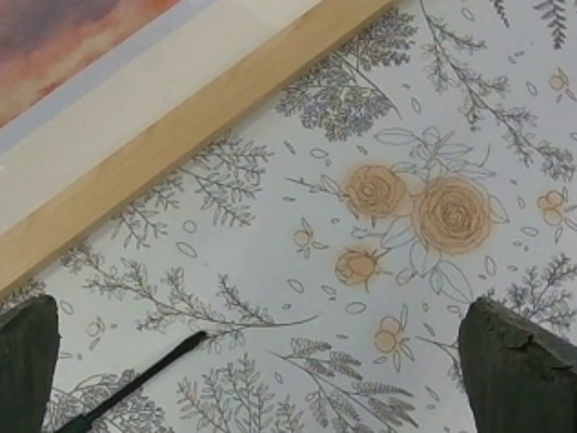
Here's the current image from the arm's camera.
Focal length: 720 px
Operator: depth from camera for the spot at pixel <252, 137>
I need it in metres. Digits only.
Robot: 0.359
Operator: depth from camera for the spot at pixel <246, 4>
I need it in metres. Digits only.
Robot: 0.367
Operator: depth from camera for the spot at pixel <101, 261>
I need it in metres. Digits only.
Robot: 0.341
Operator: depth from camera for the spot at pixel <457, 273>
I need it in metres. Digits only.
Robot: 0.353
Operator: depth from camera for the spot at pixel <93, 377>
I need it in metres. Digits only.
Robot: 0.330
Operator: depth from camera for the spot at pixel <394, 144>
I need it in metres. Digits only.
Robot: 0.364
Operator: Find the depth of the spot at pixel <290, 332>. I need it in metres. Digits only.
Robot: 0.341
